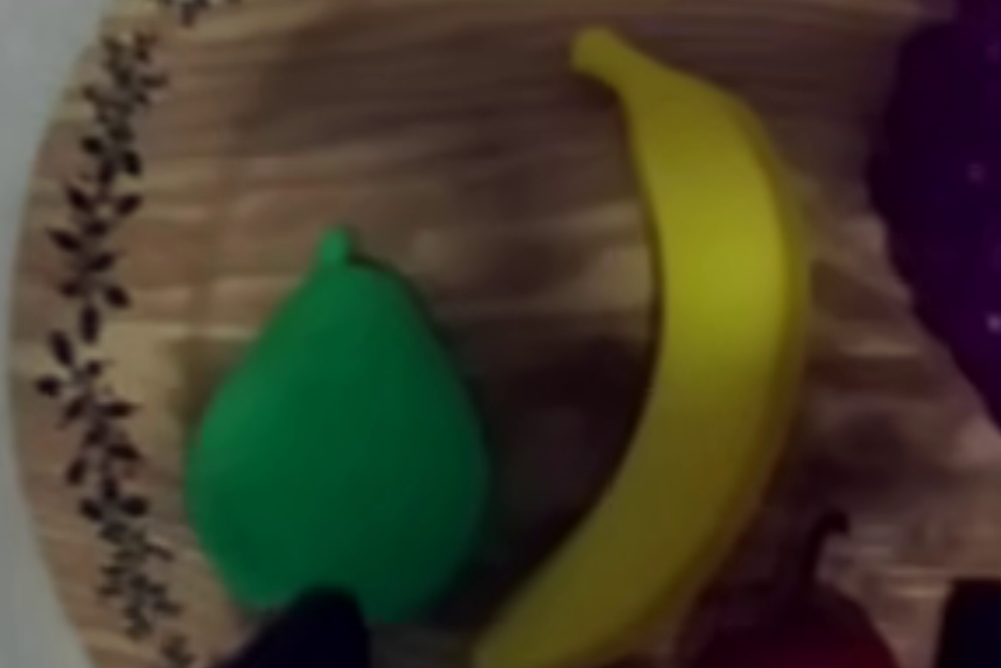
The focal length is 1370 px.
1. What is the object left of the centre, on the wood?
It is a green toy pear.
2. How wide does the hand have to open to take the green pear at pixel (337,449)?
Around 6.4cm
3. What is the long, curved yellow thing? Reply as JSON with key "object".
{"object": "banana"}
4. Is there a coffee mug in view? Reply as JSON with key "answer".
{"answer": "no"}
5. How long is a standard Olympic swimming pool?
A standard Olympic swimming pool is 50 metres long.
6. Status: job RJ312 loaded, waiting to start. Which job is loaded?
The loaded job is RJ312.
